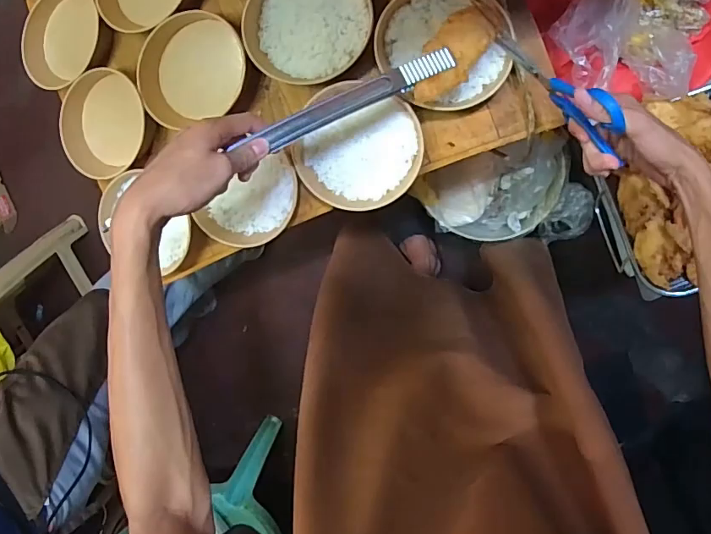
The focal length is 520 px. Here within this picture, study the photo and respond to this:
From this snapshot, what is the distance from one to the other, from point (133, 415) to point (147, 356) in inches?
1.82

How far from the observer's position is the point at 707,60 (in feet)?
1.764

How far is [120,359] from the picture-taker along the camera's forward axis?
0.365 metres

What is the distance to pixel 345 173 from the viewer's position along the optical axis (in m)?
0.601

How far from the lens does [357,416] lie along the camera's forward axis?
1.465ft

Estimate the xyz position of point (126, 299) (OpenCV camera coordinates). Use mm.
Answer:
(-174, 20, 365)

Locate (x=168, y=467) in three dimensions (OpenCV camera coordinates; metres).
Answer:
(-0.149, 0.150, 0.363)

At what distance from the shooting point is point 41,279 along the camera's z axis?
167.3cm

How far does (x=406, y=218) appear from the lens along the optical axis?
128.7 cm

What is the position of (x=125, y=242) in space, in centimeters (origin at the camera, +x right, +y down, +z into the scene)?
(-17.6, -2.2, 36.8)

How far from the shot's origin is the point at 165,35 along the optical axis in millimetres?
567

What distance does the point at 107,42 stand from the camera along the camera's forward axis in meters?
0.589

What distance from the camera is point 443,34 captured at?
480 millimetres
